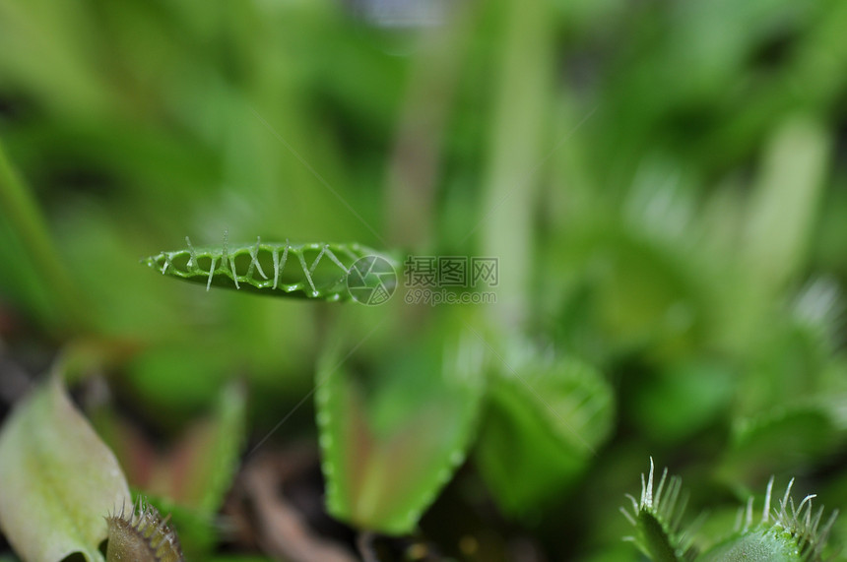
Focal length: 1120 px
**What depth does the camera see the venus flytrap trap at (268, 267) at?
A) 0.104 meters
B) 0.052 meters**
A) 0.104 meters

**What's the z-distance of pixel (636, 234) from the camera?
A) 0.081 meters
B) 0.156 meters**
B) 0.156 meters

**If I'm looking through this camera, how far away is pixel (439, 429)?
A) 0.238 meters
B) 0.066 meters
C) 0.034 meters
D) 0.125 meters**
D) 0.125 meters

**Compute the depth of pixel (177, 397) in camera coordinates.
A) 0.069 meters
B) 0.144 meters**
B) 0.144 meters

